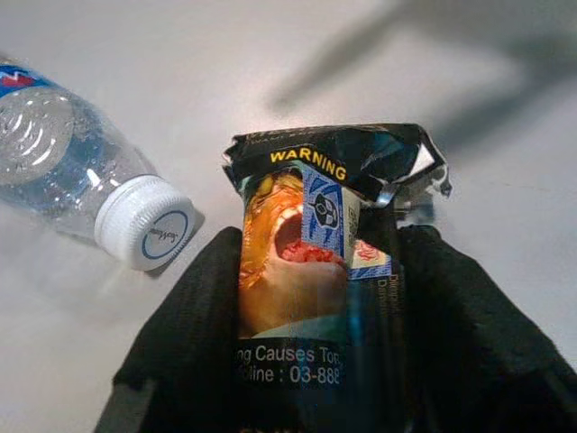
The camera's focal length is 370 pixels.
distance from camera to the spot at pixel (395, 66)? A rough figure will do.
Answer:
15 cm.
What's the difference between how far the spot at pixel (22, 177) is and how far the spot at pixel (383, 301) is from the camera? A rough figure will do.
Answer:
4 cm.
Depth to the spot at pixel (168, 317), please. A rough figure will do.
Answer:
7 cm.
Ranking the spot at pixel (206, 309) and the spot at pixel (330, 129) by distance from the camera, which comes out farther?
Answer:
The spot at pixel (330, 129).
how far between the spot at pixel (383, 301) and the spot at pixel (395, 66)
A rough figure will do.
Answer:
11 cm.
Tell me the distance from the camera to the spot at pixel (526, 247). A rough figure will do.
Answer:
11 cm.
